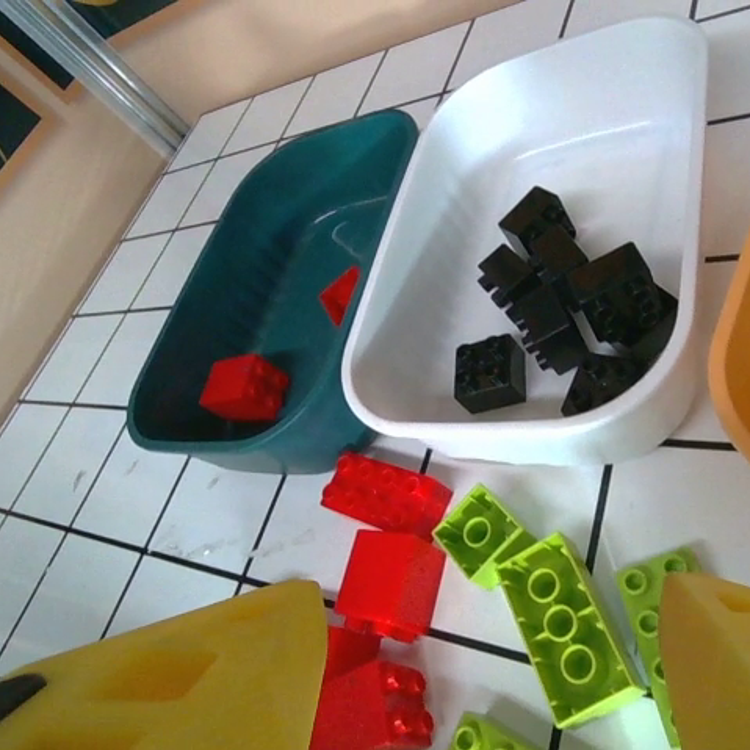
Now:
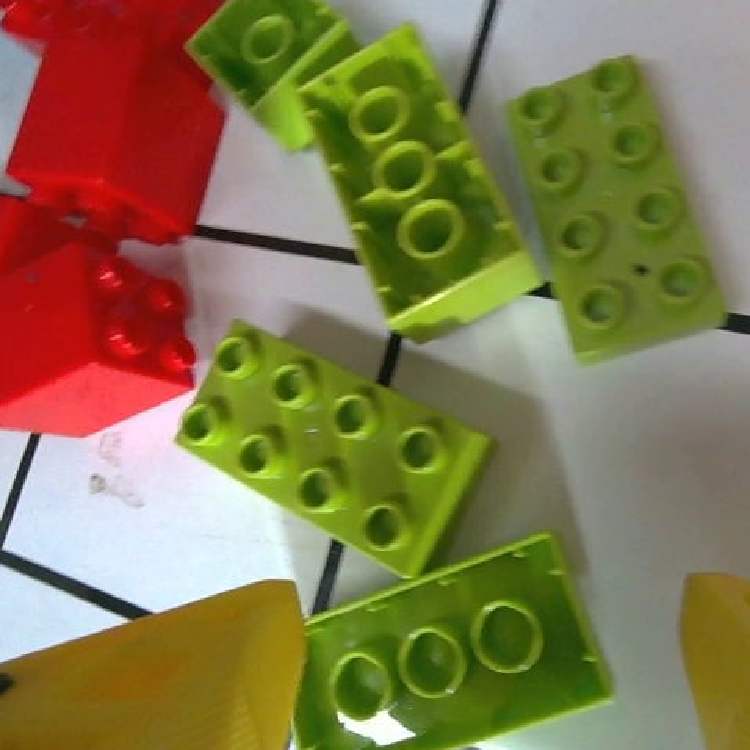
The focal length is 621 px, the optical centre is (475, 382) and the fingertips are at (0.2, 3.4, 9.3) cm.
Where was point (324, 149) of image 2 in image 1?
[513, 606]
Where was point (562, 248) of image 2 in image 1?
[655, 675]
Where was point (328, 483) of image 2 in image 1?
out of view
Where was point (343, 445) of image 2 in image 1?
out of view
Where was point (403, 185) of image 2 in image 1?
[560, 633]
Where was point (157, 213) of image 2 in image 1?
[411, 629]
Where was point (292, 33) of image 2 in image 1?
[490, 529]
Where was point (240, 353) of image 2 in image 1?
[469, 737]
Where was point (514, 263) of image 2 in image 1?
[628, 692]
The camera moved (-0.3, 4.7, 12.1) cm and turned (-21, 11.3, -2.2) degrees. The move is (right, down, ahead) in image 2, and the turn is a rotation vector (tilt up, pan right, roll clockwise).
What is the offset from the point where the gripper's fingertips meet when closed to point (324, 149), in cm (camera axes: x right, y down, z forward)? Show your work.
Same point in image 1: (513, 606)
Lens distortion: small
Corrected for the turn = (513, 606) rotated by (21, -11.3, 2.2) degrees = (386, 368)
Parallax in y = 368 - 149 = 219 px
Pixels from centre = 368 - 382 = -14 px
Depth = (focal length * move down - pixels from centre * move ahead) / parallax = (621 * 4.7 - (-14) * 12.1) / 219 = (2918.7 - (-169.4)) / 219 = 3088.1 / 219 = 14.1 cm
Right of the camera = (x - centre x) * depth / focal length = (324 - 475) * 14.1 / 621 = -3.4 cm
Down from the camera = (y - centre y) * depth / focal length = (149 - 382) * 14.1 / 621 = -5.3 cm
Offset = (right, down, depth) - fingertips = (-3.4, -5.3, 14.1) - (0.2, 3.4, 9.3) = (-3.6, -8.7, 4.8) cm
Between the fingers? no
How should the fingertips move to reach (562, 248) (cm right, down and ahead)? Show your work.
Same point in image 1: (655, 675)
Lens distortion: small
Corrected for the turn = (655, 675) rotated by (21, -11.3, 2.2) degrees = (511, 426)
Parallax in y = 426 - 248 = 178 px
Pixels from centre = 426 - 382 = 44 px
Depth = (focal length * move down - pixels from centre * move ahead) / parallax = (621 * 4.7 - 44 * 12.1) / 178 = (2918.7 - 532.4) / 178 = 2386.3 / 178 = 13.4 cm
Right of the camera = (x - centre x) * depth / focal length = (562 - 475) * 13.4 / 621 = 1.9 cm
Down from the camera = (y - centre y) * depth / focal length = (248 - 382) * 13.4 / 621 = -2.9 cm
Offset = (right, down, depth) - fingertips = (1.9, -2.9, 13.4) - (0.2, 3.4, 9.3) = (1.7, -6.3, 4.1) cm
Between the fingers? no
